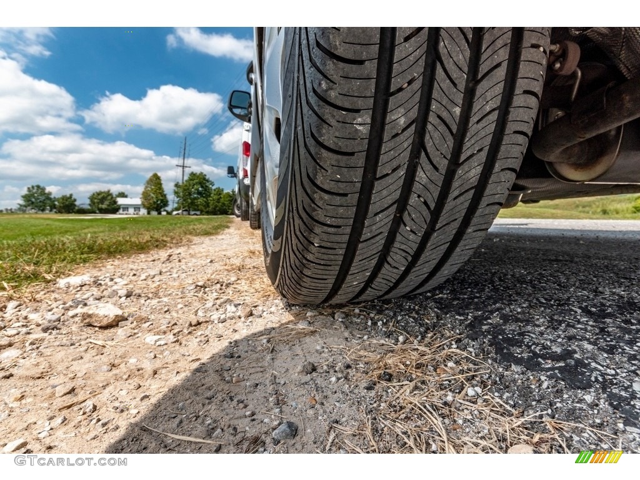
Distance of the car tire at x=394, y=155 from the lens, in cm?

31

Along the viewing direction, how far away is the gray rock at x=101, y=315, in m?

0.53

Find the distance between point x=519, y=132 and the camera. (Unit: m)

0.33

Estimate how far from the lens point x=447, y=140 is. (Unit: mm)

313

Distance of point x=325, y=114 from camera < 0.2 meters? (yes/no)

no

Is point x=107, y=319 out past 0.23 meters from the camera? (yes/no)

yes

